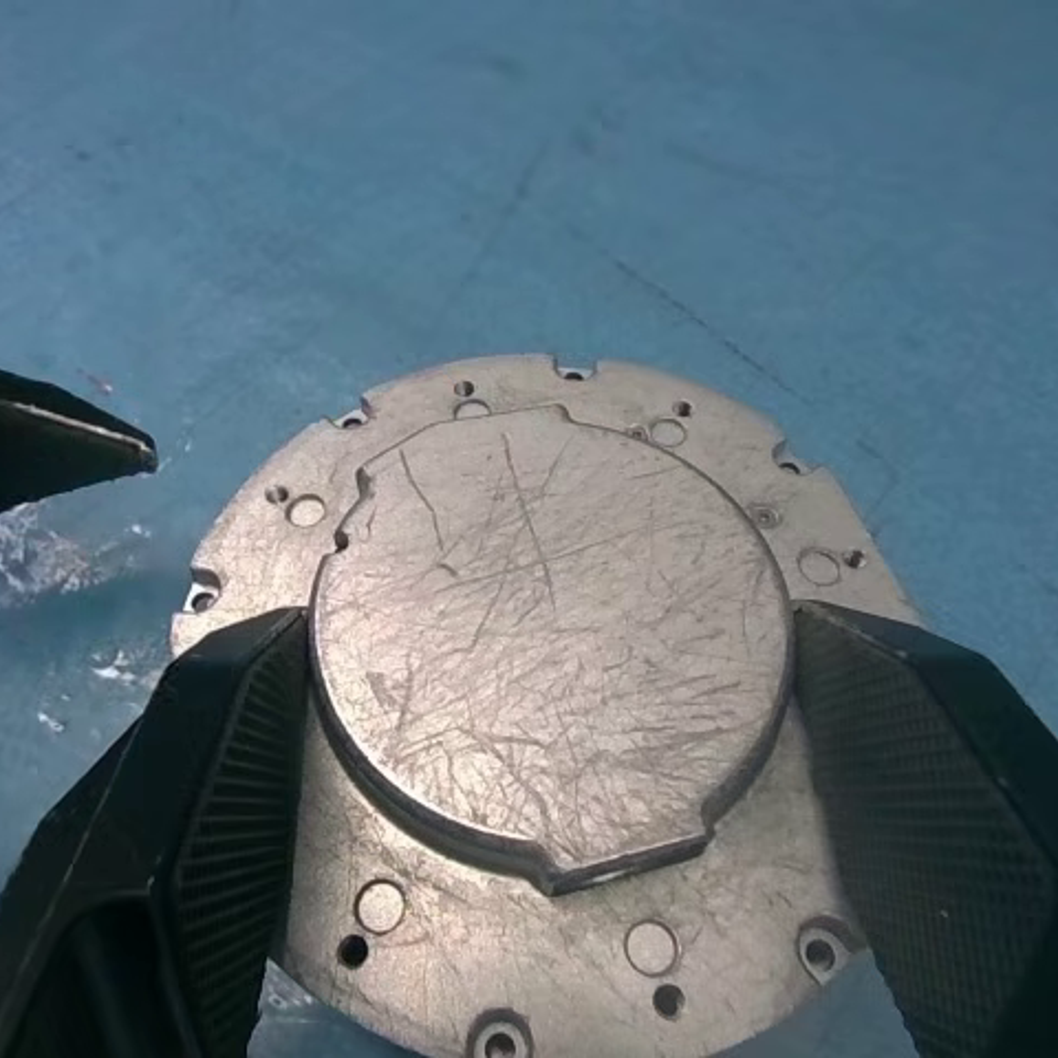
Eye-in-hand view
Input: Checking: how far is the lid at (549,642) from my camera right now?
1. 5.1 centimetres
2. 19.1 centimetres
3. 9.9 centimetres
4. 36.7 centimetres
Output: 3. 9.9 centimetres
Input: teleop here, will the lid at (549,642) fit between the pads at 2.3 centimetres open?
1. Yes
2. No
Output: 2. No
